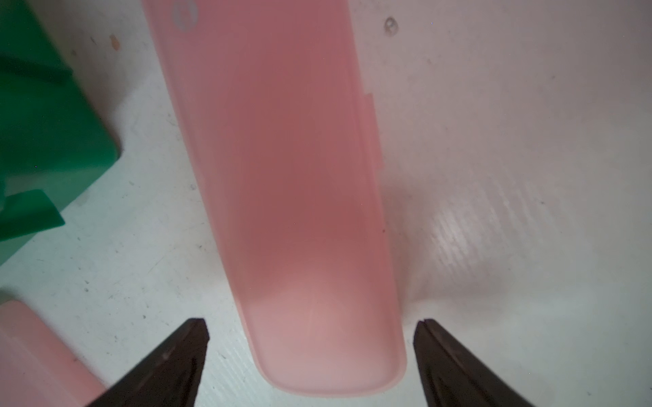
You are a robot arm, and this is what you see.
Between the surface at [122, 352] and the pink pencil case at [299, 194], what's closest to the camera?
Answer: The pink pencil case at [299, 194] is closest.
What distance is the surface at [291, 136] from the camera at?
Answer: 4.1in, roughly.
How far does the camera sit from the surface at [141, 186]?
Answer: The surface at [141, 186] sits about 4.9in away.
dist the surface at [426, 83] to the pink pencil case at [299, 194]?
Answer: roughly 2.7in
